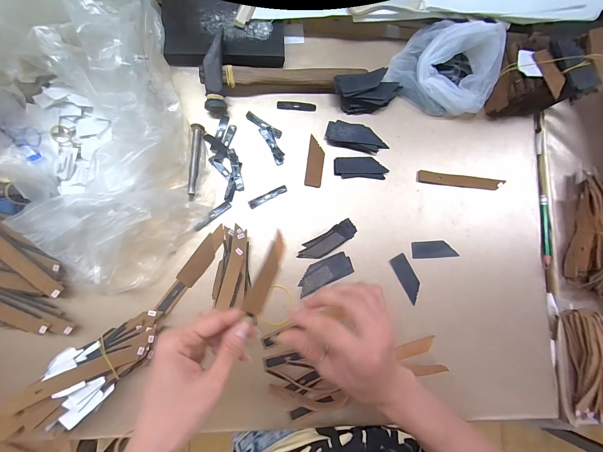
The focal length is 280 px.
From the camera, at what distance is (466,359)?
36.8 centimetres

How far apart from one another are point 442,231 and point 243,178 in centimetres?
28.2

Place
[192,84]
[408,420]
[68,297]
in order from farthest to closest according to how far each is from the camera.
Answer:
[192,84] > [68,297] > [408,420]

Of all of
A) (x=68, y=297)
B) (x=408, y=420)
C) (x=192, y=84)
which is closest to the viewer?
(x=408, y=420)

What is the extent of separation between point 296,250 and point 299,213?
0.05 m

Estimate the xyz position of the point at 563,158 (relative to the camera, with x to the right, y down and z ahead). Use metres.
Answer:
(0.384, -0.099, 0.405)

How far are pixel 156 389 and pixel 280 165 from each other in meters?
0.27

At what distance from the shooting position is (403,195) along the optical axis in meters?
0.38

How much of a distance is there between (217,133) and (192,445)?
1.10 meters

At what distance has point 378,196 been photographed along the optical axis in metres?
0.38

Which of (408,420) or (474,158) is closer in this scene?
(408,420)

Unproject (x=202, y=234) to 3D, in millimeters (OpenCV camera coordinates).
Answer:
(-124, 11, 346)

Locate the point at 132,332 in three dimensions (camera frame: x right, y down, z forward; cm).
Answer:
(-18.7, 11.9, 30.7)

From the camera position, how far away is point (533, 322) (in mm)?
382

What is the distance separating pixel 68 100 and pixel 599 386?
743 millimetres

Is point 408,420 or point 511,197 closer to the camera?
point 408,420

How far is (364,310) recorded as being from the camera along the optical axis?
0.23 meters

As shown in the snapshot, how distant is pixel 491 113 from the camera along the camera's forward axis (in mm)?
391

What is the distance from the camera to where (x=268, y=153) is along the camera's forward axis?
0.36 m

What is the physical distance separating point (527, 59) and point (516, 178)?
15.2 cm

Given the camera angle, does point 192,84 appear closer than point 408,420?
No

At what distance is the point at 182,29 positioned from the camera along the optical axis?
34.8cm

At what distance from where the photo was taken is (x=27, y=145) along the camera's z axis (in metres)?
0.31
